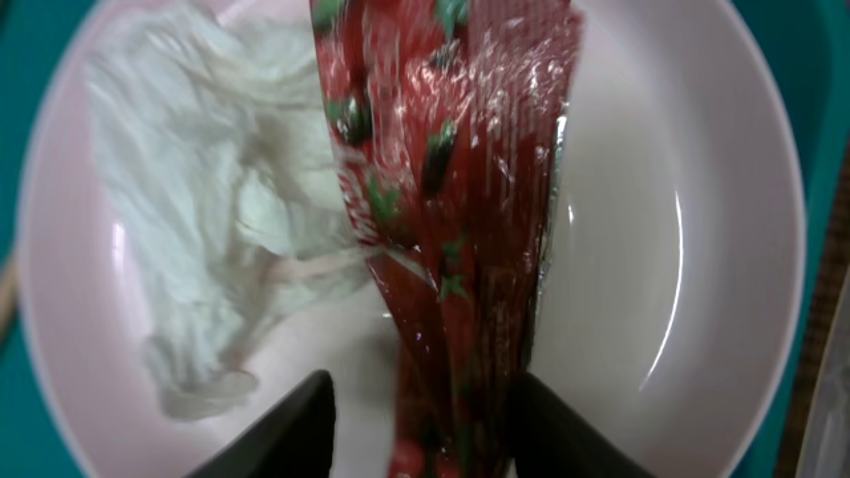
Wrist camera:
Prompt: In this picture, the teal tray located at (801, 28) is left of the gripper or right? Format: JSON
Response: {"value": "right"}

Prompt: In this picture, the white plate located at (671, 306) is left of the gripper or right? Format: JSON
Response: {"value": "right"}

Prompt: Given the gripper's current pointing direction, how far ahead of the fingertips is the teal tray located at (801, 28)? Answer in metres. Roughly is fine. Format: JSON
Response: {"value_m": 0.04}

